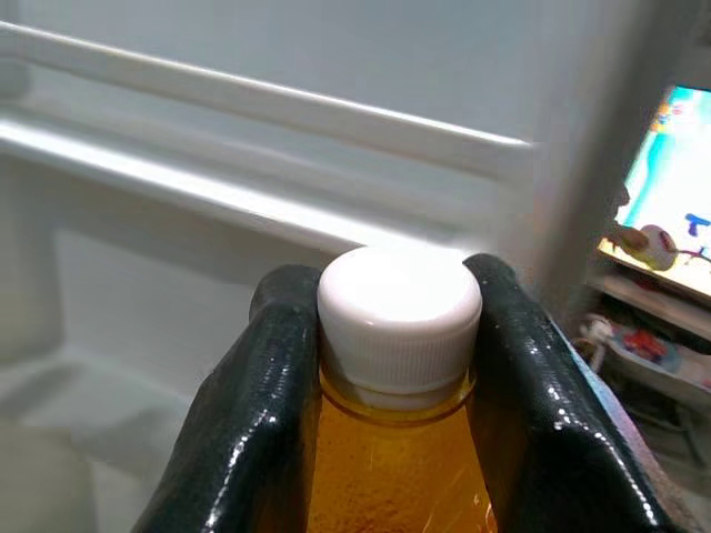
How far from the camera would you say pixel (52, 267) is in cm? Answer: 33.9 cm.
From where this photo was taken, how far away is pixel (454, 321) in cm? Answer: 7.0 cm.
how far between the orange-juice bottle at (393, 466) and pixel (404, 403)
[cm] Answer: 1.5 cm.
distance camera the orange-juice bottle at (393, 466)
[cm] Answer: 8.0 cm.
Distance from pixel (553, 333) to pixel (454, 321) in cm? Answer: 1.5 cm.
